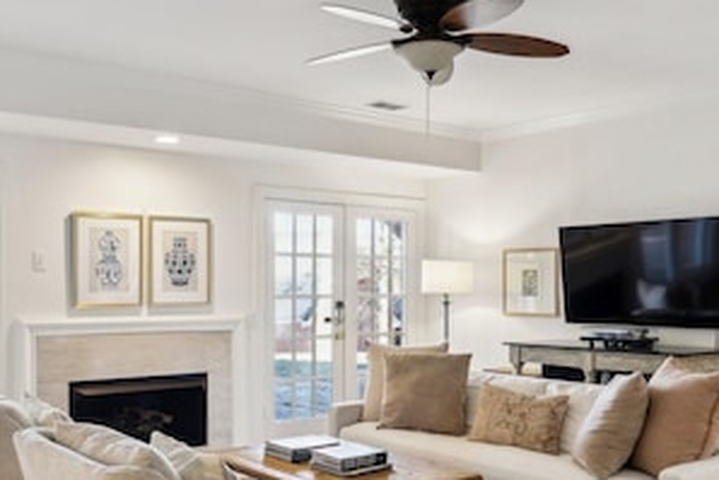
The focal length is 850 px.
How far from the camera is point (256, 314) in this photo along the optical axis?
628 centimetres

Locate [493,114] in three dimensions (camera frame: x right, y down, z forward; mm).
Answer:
(951, -881, 6190)

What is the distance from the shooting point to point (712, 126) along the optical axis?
544 cm

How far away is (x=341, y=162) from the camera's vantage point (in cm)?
627

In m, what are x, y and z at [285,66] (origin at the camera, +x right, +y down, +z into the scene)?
(-0.42, -0.96, 4.85)

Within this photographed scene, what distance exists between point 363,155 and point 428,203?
1448mm

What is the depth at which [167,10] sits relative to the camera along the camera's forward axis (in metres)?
3.91

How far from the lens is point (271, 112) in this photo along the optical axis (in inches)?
221

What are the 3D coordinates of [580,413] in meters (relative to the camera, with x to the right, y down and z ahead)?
(1.10, 0.87, 4.20)

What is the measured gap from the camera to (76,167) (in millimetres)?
5470

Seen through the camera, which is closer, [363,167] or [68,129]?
[68,129]

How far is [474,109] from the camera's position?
6.03m

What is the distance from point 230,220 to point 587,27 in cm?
297

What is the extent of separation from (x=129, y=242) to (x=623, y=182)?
3.39m

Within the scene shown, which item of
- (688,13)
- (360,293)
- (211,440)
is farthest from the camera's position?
(360,293)

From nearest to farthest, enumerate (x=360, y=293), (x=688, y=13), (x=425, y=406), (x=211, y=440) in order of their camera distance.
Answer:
1. (x=688, y=13)
2. (x=425, y=406)
3. (x=211, y=440)
4. (x=360, y=293)

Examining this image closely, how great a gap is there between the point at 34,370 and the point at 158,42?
2.20 metres

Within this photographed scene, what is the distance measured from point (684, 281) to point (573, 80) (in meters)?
1.46

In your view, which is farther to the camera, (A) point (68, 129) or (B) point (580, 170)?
(B) point (580, 170)

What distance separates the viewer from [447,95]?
18.5 ft

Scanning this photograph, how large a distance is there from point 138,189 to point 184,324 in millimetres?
966

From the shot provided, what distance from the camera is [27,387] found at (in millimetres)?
5124

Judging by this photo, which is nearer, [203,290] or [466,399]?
[466,399]
